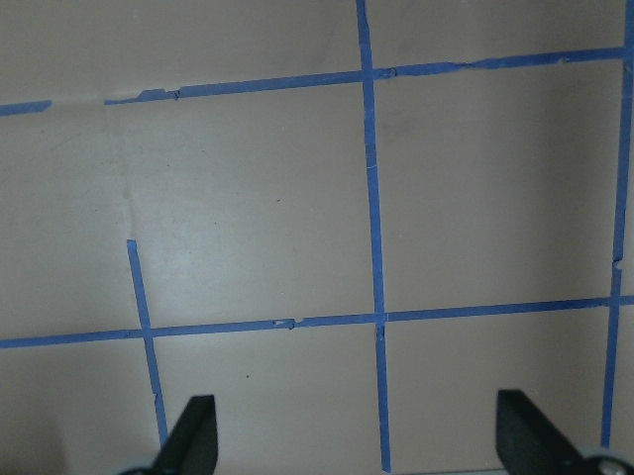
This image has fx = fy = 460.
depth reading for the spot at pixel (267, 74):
0.430 meters.
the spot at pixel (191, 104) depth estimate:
0.437 meters.
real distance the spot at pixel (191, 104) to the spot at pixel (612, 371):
0.511 meters.
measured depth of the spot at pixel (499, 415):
0.141 meters.
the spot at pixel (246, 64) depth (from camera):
0.428 meters.
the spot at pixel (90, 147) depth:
0.449 meters.
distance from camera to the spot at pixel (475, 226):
0.456 meters.
